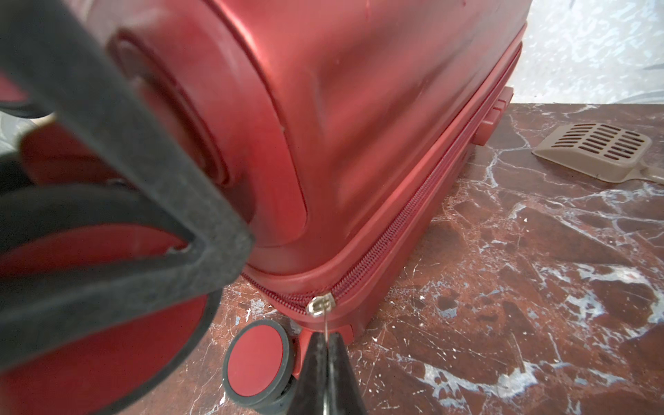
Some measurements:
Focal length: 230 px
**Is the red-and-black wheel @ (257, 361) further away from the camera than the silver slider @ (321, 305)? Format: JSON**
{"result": true}

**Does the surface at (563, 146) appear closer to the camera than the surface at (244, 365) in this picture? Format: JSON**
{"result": false}

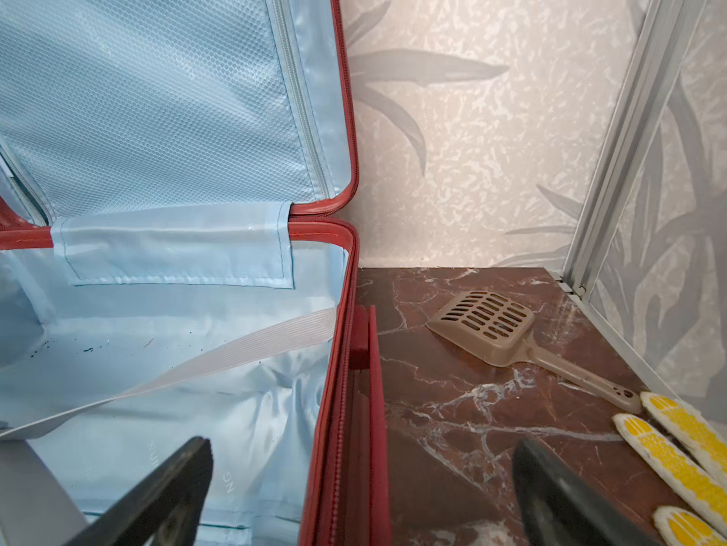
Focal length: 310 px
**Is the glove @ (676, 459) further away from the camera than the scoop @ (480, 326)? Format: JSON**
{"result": false}

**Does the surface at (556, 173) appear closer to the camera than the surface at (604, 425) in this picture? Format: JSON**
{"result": false}

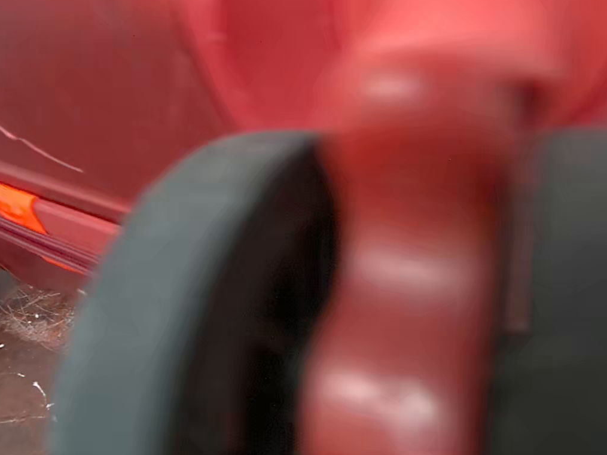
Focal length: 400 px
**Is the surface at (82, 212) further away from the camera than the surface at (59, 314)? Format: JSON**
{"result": false}

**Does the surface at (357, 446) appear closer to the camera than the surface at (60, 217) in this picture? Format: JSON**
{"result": true}

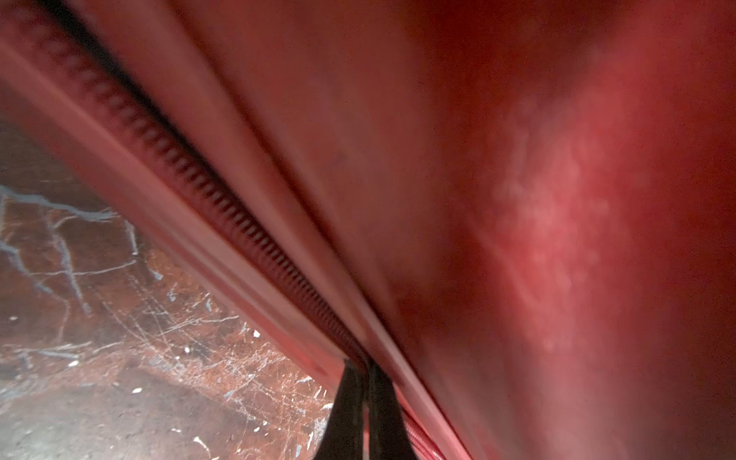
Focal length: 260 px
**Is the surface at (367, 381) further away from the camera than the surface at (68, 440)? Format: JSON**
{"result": false}

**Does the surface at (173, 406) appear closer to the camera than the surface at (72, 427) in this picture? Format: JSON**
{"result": false}

